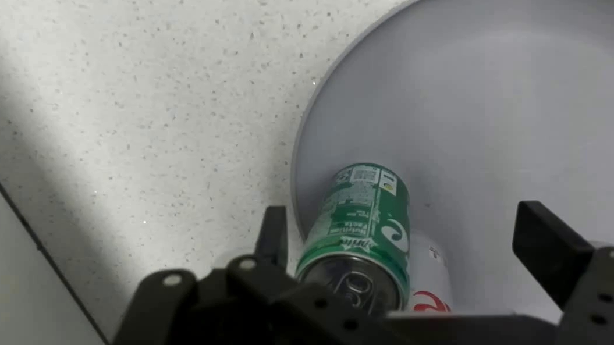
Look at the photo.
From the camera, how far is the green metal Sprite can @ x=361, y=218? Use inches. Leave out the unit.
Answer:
8.5
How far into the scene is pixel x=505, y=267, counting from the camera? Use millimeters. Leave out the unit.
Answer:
295
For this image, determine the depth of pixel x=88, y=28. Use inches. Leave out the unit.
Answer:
11.1
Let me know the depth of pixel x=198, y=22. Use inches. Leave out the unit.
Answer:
10.5
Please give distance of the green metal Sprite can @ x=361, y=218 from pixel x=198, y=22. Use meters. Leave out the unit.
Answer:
0.159
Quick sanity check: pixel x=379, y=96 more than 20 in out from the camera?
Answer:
no
